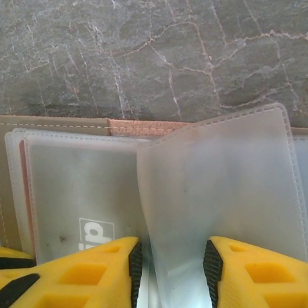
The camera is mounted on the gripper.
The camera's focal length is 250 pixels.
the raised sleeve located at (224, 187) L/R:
Right.
